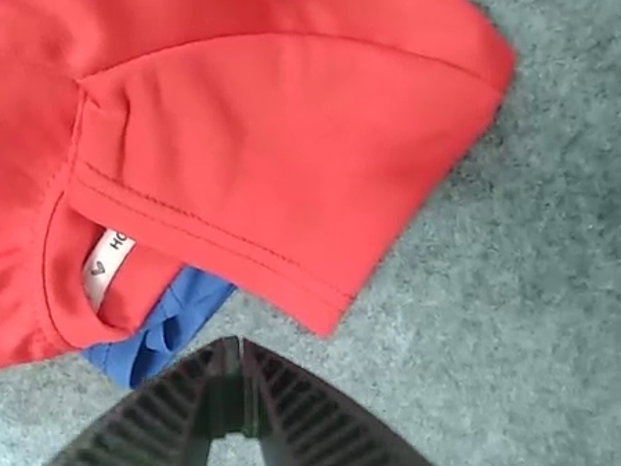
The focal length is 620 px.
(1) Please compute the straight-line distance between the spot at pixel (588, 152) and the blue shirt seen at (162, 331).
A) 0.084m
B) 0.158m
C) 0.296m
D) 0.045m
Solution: B
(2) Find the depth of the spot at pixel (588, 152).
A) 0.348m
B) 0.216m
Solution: B
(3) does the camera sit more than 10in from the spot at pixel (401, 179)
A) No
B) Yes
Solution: A
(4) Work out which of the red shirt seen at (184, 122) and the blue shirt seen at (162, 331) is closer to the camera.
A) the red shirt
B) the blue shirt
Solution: A
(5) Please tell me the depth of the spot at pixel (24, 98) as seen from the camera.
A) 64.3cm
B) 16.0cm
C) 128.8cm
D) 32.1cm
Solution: B
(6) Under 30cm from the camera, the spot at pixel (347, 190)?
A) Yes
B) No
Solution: A
